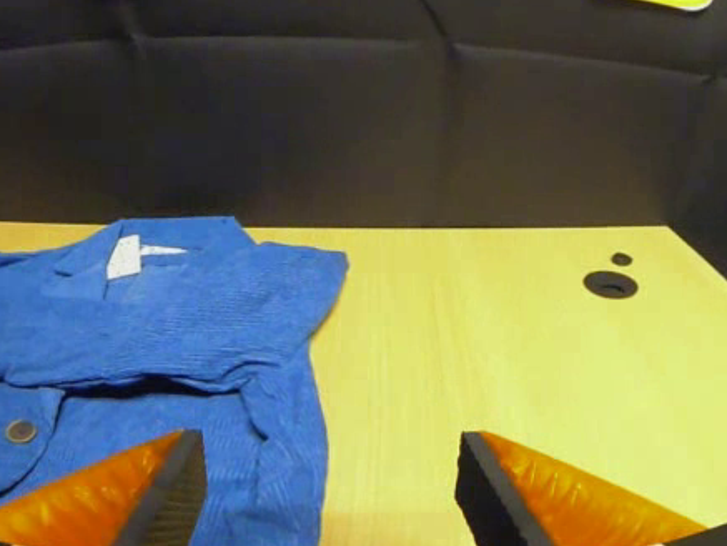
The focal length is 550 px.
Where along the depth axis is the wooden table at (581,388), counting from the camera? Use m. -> 0.336 m
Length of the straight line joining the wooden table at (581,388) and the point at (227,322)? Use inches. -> 10.0 in
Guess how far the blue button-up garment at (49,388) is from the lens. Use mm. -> 306 mm
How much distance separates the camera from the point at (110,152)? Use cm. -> 54.1 cm
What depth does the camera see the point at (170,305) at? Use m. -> 0.399 m
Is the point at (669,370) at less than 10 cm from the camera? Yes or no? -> No
